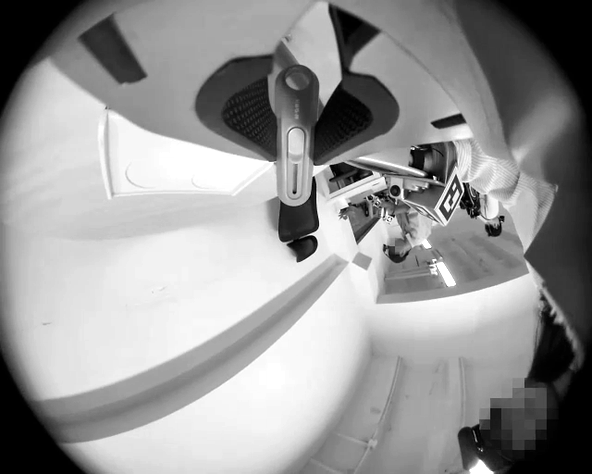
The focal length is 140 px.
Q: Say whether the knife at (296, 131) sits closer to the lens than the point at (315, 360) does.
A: yes
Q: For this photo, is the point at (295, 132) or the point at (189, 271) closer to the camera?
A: the point at (295, 132)
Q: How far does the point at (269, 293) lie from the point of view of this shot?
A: 896 mm
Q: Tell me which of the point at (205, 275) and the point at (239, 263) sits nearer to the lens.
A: the point at (205, 275)
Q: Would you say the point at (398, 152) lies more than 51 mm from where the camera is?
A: yes
